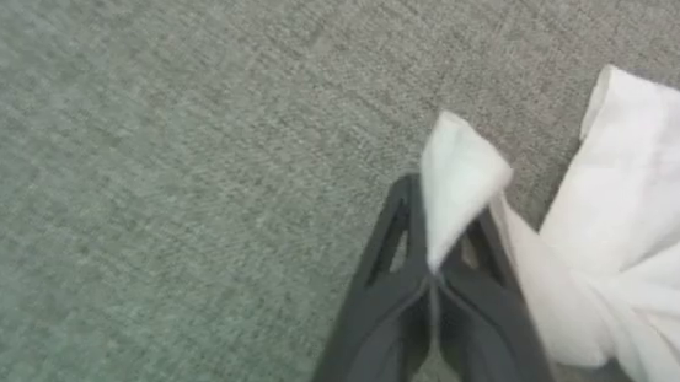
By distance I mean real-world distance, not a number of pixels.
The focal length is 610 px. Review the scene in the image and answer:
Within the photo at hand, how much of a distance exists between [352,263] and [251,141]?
0.092ft

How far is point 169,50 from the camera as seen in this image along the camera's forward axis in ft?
0.36

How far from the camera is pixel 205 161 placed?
4.28 inches

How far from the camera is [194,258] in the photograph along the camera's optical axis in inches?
4.22

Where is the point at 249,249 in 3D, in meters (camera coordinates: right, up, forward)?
(-0.015, -0.010, 0.109)

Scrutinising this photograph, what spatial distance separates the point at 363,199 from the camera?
0.11 meters

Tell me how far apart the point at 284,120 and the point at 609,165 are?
0.224 feet

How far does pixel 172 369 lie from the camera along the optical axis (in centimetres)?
10.6

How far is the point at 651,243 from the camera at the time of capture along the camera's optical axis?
0.12 metres

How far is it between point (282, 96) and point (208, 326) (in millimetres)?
40

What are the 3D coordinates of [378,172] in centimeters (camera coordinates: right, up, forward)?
(0.7, 0.3, 11.5)

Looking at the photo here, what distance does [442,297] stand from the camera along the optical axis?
79 millimetres

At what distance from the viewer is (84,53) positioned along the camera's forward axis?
0.349ft

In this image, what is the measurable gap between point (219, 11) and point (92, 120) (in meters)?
0.03

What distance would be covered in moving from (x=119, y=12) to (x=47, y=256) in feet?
0.13

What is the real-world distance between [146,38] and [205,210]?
1.23 inches

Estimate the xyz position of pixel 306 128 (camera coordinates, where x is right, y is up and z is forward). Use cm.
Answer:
(-0.6, 1.1, 11.3)

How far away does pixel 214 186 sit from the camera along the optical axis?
109mm
